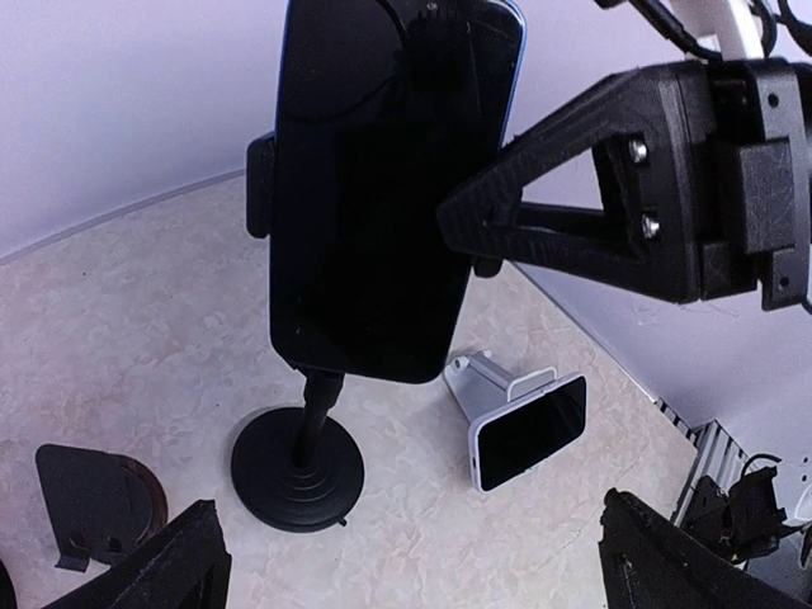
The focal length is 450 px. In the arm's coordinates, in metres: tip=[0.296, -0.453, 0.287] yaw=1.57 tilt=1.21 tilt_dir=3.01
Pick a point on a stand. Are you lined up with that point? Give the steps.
Stand: at (297, 463)
Where the gripper would land if lowered vertically: (302, 601)
Error right in the image ≈ -0.015 m
Error up in the image ≈ 0.109 m
Image right, in the arm's axes = (cos(yaw), sin(yaw)) = (cos(1.57), sin(1.57)) = (0.001, 1.000)
Image up, in the arm's axes = (-sin(yaw), cos(yaw)) = (-1.000, 0.001)
Move = error right * image right + error up * image up = -0.015 * (0.001, 1.000) + 0.109 * (-1.000, 0.001) = (-0.109, -0.015) m
Goal = tip + move = (0.296, -0.453) + (-0.109, -0.015) = (0.187, -0.468) m
Length of the move = sqrt((-0.109)^2 + (-0.015)^2) = 0.110 m
Lined up (within 0.02 m)? 0.110 >= 0.02, so no
